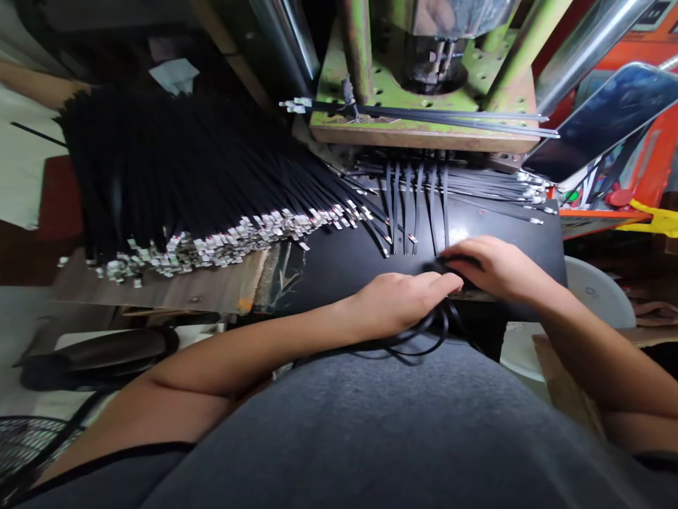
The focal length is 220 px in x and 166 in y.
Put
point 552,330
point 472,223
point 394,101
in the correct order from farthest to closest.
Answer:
point 472,223, point 394,101, point 552,330

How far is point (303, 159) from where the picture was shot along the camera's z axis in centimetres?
35.9

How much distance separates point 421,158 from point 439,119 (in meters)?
0.095

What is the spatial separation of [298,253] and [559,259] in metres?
0.396

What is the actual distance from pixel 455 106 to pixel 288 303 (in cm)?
39.2

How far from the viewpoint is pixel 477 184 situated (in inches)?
12.62

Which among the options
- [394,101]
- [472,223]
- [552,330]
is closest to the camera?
[552,330]

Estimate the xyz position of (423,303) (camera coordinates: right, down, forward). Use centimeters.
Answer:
(7.9, 6.0, 19.3)

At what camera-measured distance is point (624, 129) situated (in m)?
0.195

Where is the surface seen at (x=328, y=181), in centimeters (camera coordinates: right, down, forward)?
(-1.4, -15.1, 35.1)

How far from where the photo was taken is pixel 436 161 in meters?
0.318

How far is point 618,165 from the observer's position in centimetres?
29.3

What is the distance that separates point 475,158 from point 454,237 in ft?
0.575

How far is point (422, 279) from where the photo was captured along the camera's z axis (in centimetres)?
21.0

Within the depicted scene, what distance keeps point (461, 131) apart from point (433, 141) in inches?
1.25

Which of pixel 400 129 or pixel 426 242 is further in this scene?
pixel 426 242

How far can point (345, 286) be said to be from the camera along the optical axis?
32.4cm

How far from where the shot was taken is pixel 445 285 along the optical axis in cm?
20.1

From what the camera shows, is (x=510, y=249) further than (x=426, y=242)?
No

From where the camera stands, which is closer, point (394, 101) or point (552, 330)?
point (552, 330)

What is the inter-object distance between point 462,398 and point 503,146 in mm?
339

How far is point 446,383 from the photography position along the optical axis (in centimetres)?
17.6

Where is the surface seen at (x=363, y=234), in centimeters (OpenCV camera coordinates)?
(3.8, -4.1, 33.5)
